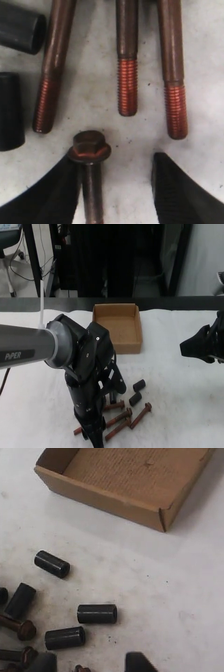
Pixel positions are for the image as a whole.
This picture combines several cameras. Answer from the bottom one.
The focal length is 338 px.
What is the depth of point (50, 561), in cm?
33.5
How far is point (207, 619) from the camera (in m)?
0.28
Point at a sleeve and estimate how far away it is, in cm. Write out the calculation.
Pixel: (64, 638)
Edges: (44, 641), (85, 635)
Apparent size = √((85 − 44)² + (641 − 635)²) = 41 px
True size ≈ 3.7 cm
Depth = focal length × true size / apparent size = 338 × 3.7 / 41 = 30.5 cm
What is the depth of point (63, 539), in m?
0.36
